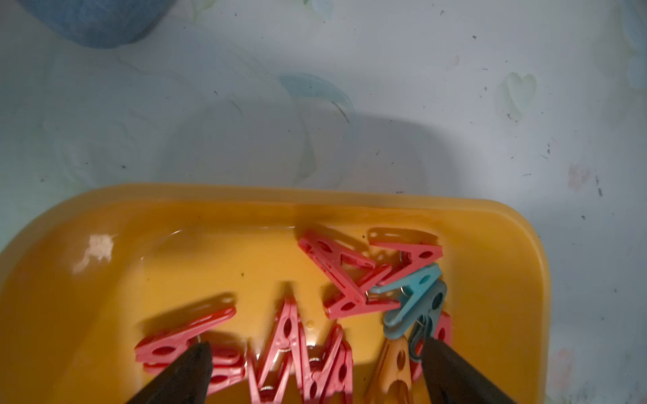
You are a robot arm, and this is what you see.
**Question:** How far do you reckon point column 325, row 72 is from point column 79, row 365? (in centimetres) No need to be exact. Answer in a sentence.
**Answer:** In the real scene, point column 325, row 72 and point column 79, row 365 are separated by 20 cm, point to point.

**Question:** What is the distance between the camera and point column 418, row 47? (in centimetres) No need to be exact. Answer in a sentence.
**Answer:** The estimated depth of point column 418, row 47 from the camera is 17 cm.

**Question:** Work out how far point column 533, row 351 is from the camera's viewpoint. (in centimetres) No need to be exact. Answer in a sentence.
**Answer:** From where the picture was taken, point column 533, row 351 is about 13 cm away.

